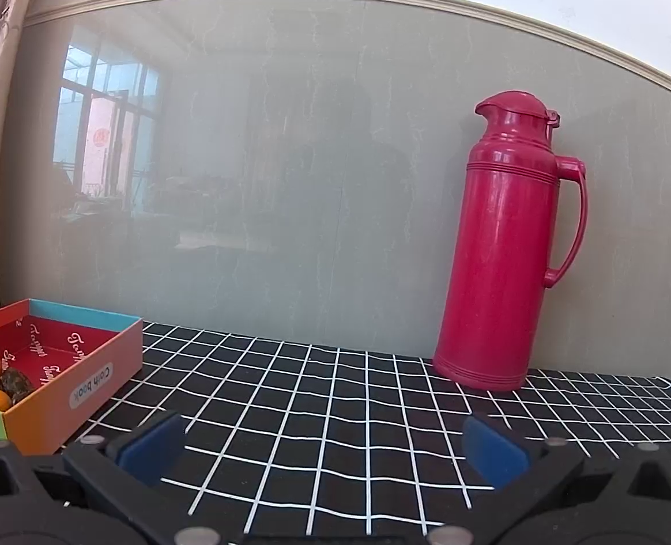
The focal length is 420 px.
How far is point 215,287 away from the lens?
2.091 feet

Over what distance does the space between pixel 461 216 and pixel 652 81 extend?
19.43 inches

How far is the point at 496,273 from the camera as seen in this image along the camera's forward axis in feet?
1.665

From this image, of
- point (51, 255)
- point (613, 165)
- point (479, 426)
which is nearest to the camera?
point (479, 426)

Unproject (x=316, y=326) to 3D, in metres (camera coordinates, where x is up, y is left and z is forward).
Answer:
(-0.081, 0.029, 0.638)

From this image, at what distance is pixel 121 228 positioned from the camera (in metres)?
0.632

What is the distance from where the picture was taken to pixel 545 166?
0.478 meters

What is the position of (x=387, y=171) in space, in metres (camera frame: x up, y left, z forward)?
(0.146, -0.075, 0.607)

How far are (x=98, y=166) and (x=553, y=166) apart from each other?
67.7cm

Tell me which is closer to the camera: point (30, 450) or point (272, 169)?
point (30, 450)

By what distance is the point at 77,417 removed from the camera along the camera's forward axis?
292 mm

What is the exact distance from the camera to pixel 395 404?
0.445 meters

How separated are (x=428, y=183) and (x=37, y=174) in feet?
2.195

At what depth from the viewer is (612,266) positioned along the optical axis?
608mm

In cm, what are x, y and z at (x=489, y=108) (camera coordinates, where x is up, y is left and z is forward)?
(22.2, -20.3, 51.7)

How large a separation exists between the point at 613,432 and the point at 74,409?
56.1 centimetres

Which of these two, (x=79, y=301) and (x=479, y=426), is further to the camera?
(x=79, y=301)

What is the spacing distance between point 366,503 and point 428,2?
0.672 meters

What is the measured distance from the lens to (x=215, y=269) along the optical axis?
0.634m

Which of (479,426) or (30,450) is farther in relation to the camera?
(30,450)

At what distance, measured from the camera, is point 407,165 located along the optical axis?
1.986 ft

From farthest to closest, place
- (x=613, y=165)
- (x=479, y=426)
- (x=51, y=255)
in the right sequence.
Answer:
(x=51, y=255)
(x=613, y=165)
(x=479, y=426)

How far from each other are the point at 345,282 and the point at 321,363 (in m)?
0.139
